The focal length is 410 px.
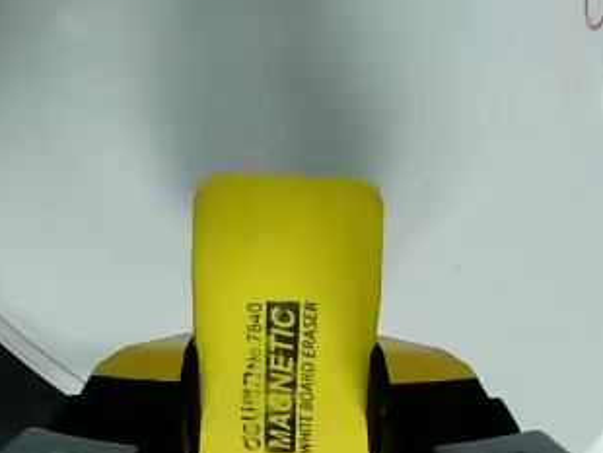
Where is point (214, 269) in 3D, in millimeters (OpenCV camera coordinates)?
(-19, 10, 90)

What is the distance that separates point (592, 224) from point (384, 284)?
0.13m

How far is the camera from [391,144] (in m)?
0.18

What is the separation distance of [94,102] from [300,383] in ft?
0.52

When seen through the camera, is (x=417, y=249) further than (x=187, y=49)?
Yes

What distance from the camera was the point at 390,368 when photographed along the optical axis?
0.286 ft

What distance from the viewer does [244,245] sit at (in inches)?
3.56

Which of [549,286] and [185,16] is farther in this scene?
[549,286]

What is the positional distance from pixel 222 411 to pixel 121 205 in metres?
0.12

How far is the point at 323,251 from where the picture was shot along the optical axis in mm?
92

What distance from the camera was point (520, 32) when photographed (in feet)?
0.57

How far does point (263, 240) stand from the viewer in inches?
3.58

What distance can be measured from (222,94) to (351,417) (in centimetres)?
14.2

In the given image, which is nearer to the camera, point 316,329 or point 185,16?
point 316,329

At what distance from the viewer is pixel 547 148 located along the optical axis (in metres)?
0.19

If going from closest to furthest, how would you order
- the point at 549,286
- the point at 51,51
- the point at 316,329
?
1. the point at 316,329
2. the point at 51,51
3. the point at 549,286

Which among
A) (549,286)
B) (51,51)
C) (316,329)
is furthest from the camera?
(549,286)

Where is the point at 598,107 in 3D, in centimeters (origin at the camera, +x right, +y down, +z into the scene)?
(17.2, -6.0, 18.4)

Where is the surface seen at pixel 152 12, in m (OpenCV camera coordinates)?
(-0.071, -0.100, 0.166)

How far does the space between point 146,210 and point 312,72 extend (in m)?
0.10

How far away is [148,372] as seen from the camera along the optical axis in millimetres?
81

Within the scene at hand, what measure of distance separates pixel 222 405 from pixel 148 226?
0.377 ft

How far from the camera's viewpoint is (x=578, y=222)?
194 mm
